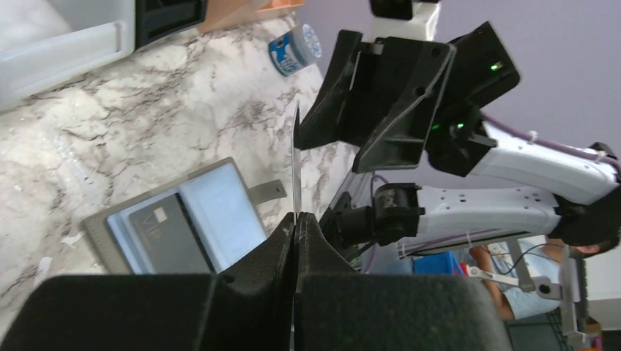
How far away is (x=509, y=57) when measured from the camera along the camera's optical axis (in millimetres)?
292

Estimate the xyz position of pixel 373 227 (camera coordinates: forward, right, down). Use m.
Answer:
(0.507, 0.096, 0.076)

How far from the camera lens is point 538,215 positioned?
0.45 metres

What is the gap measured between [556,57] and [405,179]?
1.280 feet

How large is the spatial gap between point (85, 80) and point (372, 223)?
0.41m

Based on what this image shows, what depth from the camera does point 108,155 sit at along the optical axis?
0.25m

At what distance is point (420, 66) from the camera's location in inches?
9.55

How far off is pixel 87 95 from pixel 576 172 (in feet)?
1.74

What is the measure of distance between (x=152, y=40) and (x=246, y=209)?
17.9cm

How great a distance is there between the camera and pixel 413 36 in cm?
27.3

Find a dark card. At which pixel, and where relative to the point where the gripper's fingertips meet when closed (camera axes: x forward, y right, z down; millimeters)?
(157, 230), offset (103, -117, 22)

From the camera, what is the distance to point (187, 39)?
1.211 ft

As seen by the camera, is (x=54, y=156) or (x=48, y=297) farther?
(x=54, y=156)

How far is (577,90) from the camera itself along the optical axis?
617mm

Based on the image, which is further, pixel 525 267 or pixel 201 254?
pixel 525 267

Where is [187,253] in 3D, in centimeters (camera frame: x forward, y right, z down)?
(27.2, -10.8, 6.4)

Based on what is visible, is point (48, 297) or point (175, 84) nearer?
point (48, 297)

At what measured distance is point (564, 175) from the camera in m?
0.40
